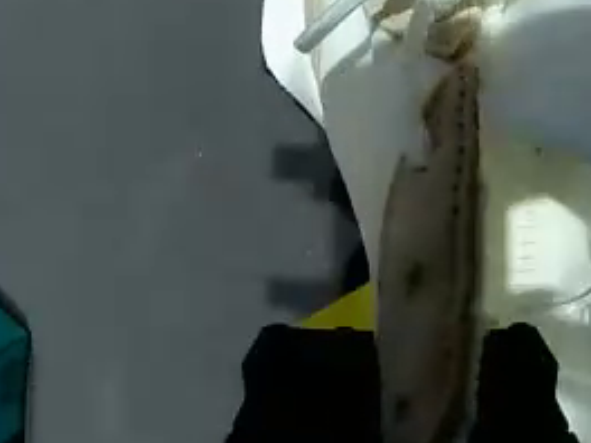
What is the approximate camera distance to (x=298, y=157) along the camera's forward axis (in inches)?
9.24

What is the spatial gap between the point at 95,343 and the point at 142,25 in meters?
0.203

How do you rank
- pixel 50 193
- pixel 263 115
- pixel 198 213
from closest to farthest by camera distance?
pixel 263 115, pixel 198 213, pixel 50 193

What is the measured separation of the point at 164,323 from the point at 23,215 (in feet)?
0.405

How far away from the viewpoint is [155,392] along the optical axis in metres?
0.293

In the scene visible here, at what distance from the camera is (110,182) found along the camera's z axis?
265mm

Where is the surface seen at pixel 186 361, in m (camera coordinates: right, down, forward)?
(-0.070, 0.087, 0.280)

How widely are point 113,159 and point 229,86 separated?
8.5 cm

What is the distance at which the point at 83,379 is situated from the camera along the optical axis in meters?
0.309

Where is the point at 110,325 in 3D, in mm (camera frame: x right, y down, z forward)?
(-122, 72, 289)

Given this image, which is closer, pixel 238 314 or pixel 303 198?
pixel 303 198

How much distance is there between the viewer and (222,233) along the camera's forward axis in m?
0.254

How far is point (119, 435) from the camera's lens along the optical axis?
12.39 inches

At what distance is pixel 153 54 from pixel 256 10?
0.211 ft

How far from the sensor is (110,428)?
1.035ft

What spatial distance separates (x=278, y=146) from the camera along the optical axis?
9.28 inches

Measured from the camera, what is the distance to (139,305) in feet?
0.914

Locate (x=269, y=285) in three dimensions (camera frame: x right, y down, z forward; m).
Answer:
(-0.015, 0.034, 0.254)

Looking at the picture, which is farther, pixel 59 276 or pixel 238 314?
pixel 59 276

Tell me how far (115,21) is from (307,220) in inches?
6.20

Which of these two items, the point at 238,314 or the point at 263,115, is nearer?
the point at 263,115

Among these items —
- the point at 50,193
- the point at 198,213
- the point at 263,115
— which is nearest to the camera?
the point at 263,115
